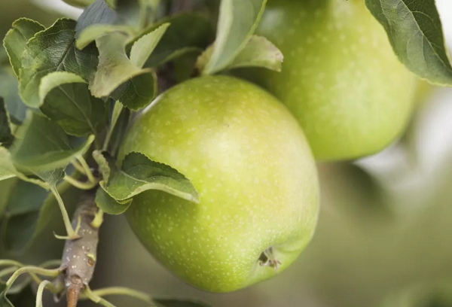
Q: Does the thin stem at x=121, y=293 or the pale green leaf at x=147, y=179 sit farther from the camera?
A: The thin stem.
